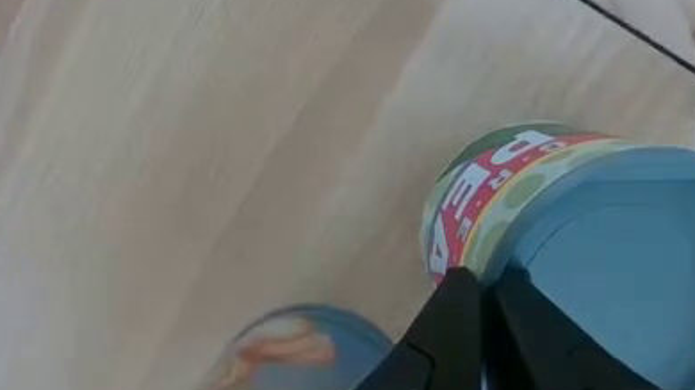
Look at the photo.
point (344, 193) range from camera - 189 millimeters
point (284, 22) depth value - 185 millimeters
point (505, 70) depth (from camera) - 177 millimeters
depth to point (196, 289) - 200 millimeters
point (467, 9) camera depth - 177 millimeters
Distance (point (505, 70), point (278, 182)) - 80 millimeters
point (278, 182) range from camera - 191 millimeters
